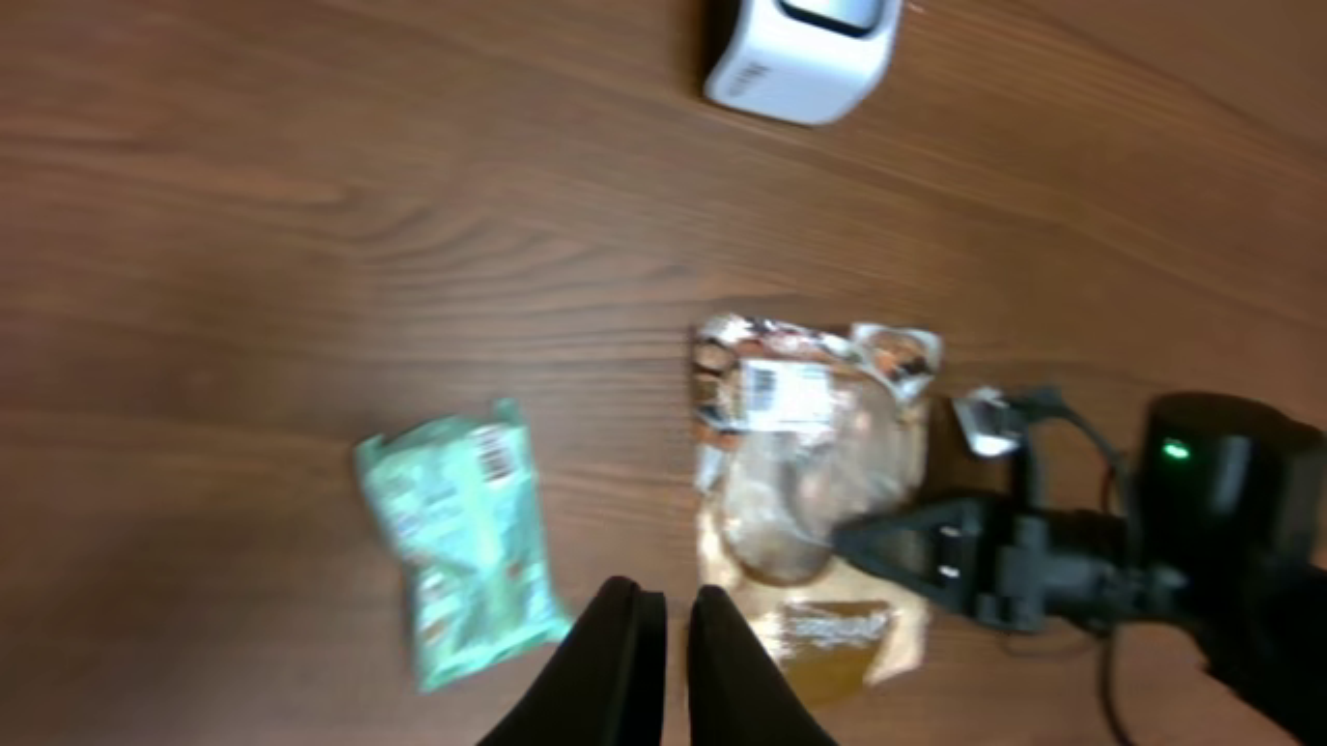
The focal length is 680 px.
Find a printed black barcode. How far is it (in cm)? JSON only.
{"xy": [490, 436], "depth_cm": 32.9}
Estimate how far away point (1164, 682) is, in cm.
54.0
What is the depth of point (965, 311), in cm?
47.2
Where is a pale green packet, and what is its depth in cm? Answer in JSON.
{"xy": [448, 479], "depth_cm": 31.8}
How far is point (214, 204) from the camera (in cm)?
30.5
